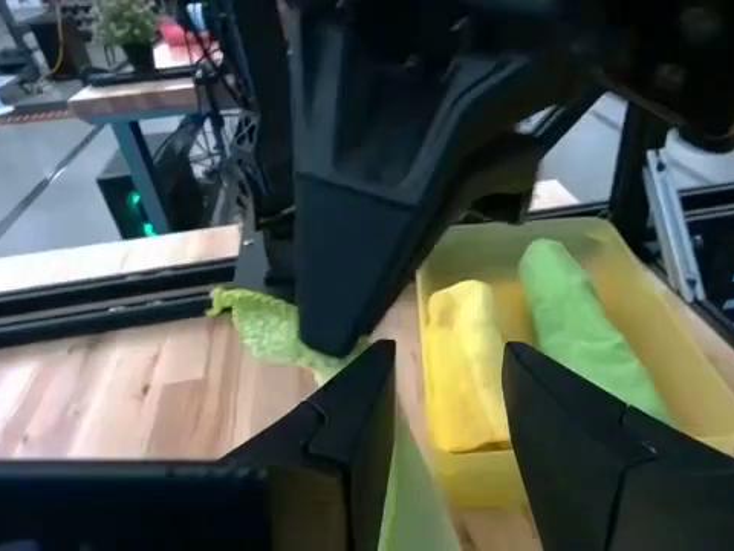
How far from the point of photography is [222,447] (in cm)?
36.7

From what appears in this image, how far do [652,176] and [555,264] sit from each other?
15.2 cm

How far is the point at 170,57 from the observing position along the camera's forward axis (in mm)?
1260

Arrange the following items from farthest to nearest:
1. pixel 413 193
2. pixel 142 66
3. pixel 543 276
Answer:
pixel 142 66, pixel 543 276, pixel 413 193

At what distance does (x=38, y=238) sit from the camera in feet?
7.357

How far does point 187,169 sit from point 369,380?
165.5 cm

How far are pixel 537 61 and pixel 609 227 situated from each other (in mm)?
414

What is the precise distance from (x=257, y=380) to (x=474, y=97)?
362 millimetres

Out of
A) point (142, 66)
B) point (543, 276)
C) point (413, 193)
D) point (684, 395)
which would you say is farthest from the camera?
point (142, 66)

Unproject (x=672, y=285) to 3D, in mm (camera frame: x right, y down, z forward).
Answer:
(289, 9, 443)

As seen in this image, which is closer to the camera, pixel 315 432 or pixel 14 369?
pixel 315 432

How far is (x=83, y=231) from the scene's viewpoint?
2249mm

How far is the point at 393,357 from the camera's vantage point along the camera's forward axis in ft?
0.316

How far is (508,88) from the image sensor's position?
9.4 cm

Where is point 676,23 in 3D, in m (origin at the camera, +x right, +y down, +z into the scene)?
(0.069, -0.056, 0.104)

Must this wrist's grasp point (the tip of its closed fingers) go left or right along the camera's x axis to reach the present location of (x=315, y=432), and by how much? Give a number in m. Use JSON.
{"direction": "left", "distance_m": 0.027}

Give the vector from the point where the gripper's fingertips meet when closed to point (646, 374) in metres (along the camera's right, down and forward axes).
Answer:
(0.164, 0.045, 0.202)

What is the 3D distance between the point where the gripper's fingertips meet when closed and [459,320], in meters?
0.280

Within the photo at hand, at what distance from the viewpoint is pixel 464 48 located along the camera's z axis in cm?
9.4

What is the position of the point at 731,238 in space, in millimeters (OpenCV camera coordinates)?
(396, -41, 500)

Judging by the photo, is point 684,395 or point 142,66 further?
point 142,66

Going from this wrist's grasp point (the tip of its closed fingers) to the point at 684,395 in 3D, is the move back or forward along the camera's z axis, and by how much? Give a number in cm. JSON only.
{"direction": "forward", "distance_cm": 20.6}

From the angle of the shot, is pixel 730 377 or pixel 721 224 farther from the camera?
pixel 721 224

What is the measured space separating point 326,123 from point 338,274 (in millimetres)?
29

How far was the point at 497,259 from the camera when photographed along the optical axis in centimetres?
47.8

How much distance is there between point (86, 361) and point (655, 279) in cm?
53.1

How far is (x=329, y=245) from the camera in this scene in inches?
3.85
